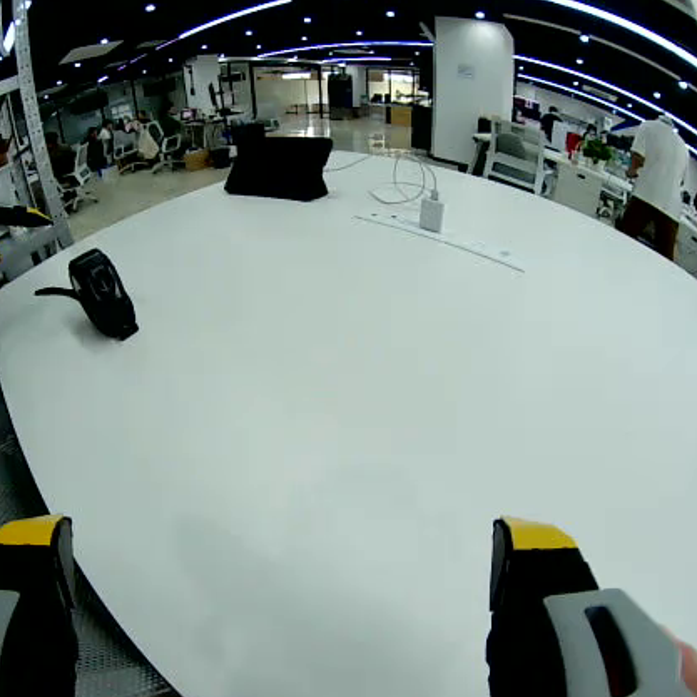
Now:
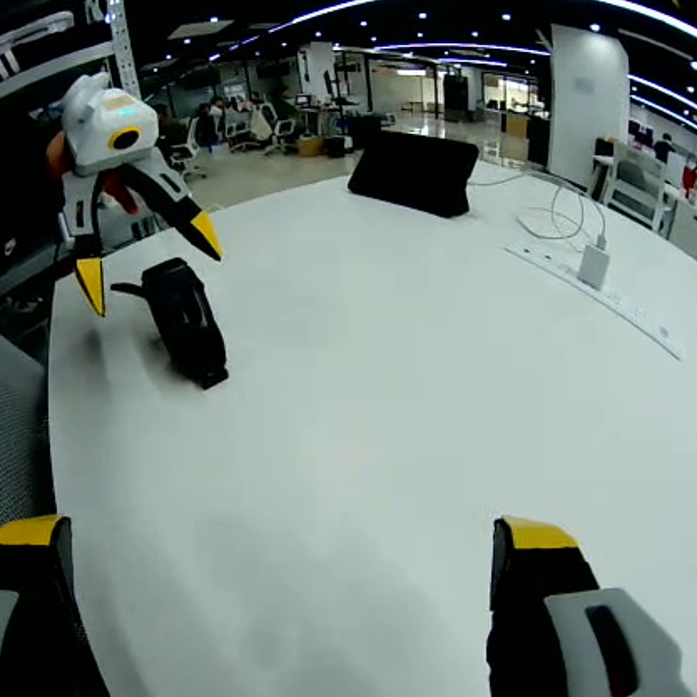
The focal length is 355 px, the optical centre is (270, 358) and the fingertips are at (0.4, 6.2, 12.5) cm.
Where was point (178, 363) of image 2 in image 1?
[98, 326]
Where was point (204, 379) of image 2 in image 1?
[121, 332]
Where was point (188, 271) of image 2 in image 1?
[102, 256]
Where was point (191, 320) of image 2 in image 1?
[108, 288]
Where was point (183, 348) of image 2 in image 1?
[102, 315]
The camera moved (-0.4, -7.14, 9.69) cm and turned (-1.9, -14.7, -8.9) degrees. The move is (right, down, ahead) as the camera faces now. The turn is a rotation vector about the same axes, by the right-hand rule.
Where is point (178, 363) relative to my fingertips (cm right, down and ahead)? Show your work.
In image 1: (98, 326)
Lens distortion: too large to triangulate
Depth ≈ 28.6 cm
Right of the camera ≈ -7.7 cm
Down from the camera ≈ 0.4 cm
From the fingertips = (right, down, depth) - fingertips = (-7.7, 0.4, 28.6) - (0.4, 6.2, 12.5) = (-8.1, -5.8, 16.1) cm
Between the fingers? no
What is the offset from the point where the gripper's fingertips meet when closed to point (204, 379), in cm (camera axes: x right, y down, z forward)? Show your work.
In image 1: (121, 332)
Lens distortion: small
Corrected for the turn = (121, 332) rotated by (1.9, 14.7, 8.9) degrees = (225, 308)
Shift in y = 308 - 379 = -71 px
Pixels from centre = 308 - 358 = -50 px
Depth = (focal length × move down - pixels from centre × move ahead) / shift = (355 × (-7.14) - (-50) × 9.69) / (-71) = (-2534.7 - (-484.5)) / (-71) = -2050.2 / (-71) = 28.9 cm
Right of the camera = (x - centre x) × depth / focal length = (204 - 270) × 28.9 / 355 = -5.4 cm
Down from the camera = (y - centre y) × depth / focal length = (379 - 358) × 28.9 / 355 = 1.7 cm
From the fingertips = (right, down, depth) - fingertips = (-5.4, 1.7, 28.9) - (0.4, 6.2, 12.5) = (-5.8, -4.5, 16.4) cm
Between the fingers? no
